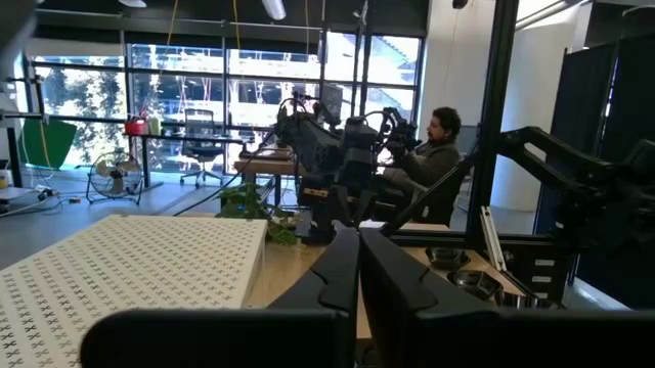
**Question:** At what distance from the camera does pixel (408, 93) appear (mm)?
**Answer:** around 4253 mm

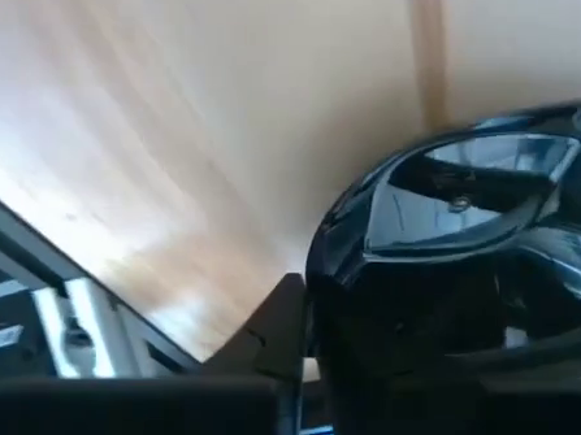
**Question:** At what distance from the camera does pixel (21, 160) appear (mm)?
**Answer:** around 87 mm

